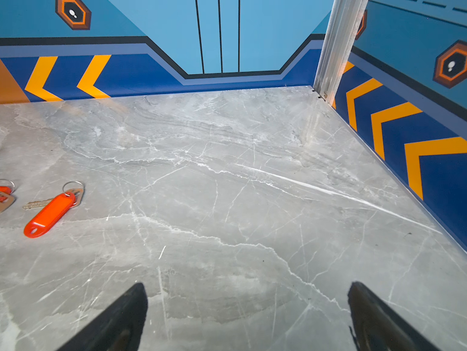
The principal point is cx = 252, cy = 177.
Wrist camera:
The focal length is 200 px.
- the fingertips are the origin. camera axes are x right, y down, z forward. where is the orange-red tag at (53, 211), in centimeters?
= -19.1, -1.7, 10.8
- Assuming the axes x right, y down, z forward, what is the location of the key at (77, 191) in centimeters relative to the camera?
= -18.6, 1.7, 22.5
